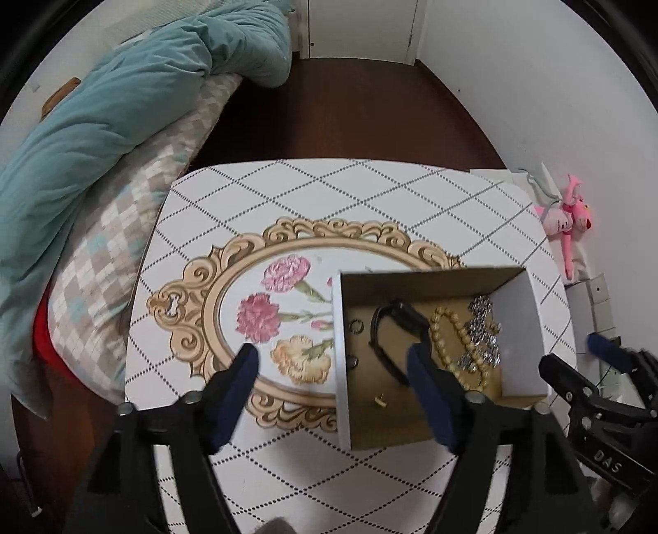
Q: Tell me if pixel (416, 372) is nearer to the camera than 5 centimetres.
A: No.
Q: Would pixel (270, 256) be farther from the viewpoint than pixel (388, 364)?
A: Yes.
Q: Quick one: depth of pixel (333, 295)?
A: About 16.5 centimetres.
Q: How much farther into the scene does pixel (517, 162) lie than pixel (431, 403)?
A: About 68.9 centimetres.
